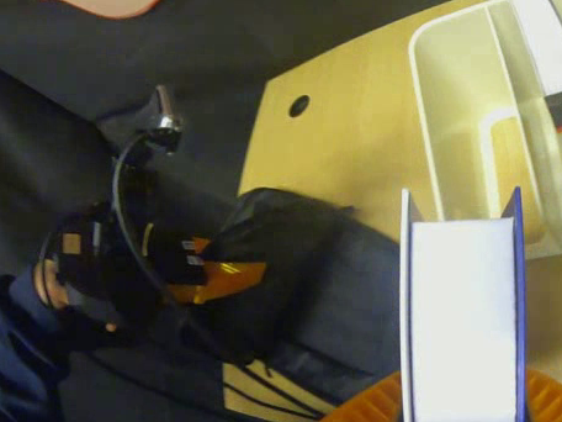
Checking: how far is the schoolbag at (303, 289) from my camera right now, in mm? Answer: Estimated at 534 millimeters.
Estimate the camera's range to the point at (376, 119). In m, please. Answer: The depth is 0.614 meters.
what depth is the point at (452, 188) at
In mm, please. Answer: Estimated at 355 millimeters.
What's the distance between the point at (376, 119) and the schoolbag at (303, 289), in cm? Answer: Around 32.2 centimeters, point to point.
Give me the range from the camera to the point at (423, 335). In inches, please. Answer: It's 4.2 inches away.
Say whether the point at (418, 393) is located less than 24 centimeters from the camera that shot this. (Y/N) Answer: Y
